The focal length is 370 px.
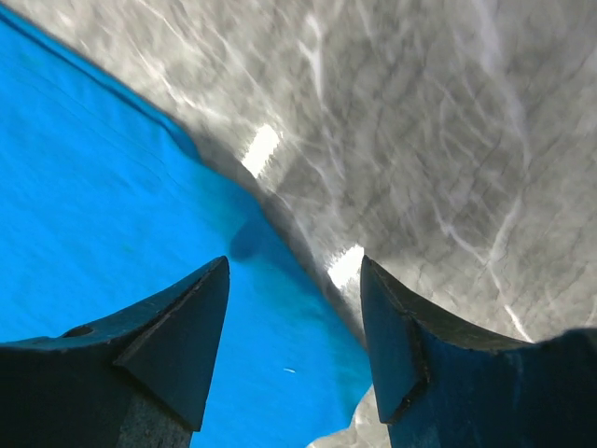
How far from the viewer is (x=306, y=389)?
19.5 centimetres

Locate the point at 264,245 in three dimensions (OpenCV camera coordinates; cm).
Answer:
(-1.8, 1.0, 16.3)

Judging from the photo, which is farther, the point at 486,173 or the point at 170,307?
the point at 486,173

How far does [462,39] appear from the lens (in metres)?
0.117

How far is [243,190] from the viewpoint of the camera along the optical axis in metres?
0.154

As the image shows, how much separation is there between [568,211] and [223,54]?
13.8 cm

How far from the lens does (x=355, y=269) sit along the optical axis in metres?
0.159

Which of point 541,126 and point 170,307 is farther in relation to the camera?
point 541,126

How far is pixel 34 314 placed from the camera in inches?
8.50

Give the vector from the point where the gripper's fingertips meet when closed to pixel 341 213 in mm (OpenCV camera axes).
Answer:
(20, -22, 1)

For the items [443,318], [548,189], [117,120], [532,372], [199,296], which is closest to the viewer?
[532,372]

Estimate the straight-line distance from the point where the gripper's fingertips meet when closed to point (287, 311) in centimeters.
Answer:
3.6

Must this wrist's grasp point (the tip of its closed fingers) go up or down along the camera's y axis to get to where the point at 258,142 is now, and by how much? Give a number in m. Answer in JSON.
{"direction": "up", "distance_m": 0.050}

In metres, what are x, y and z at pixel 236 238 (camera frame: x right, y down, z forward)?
(-0.031, 0.007, 0.165)

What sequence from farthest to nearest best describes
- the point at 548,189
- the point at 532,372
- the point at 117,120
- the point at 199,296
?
1. the point at 117,120
2. the point at 548,189
3. the point at 199,296
4. the point at 532,372

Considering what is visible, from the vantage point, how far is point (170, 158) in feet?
0.507

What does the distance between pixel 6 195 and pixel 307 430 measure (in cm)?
20.3

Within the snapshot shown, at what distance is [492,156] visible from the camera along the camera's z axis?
12.9cm

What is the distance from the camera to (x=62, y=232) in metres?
0.185

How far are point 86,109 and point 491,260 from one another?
0.178 meters

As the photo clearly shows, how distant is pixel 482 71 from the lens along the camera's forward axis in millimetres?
119

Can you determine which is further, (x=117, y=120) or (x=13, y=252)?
(x=13, y=252)

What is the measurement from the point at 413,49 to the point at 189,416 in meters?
0.132

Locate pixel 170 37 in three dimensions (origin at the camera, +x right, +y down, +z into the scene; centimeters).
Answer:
(-5.0, -6.8, 13.5)

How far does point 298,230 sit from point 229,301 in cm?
5.5

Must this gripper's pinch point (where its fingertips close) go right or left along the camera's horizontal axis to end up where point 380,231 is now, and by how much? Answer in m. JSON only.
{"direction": "right", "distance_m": 0.036}

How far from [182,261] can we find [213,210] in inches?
1.35
